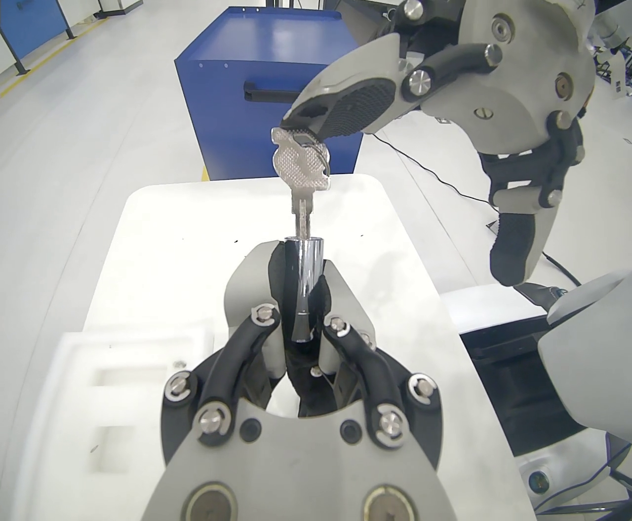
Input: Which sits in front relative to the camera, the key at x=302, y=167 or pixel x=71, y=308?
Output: key at x=302, y=167
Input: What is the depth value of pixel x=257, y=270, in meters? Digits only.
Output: 0.1
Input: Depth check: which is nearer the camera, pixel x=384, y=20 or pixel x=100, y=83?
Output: pixel x=384, y=20
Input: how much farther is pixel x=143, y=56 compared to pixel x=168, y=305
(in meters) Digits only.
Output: 2.2
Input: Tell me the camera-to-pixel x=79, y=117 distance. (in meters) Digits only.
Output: 1.8
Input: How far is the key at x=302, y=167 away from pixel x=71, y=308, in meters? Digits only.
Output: 1.3
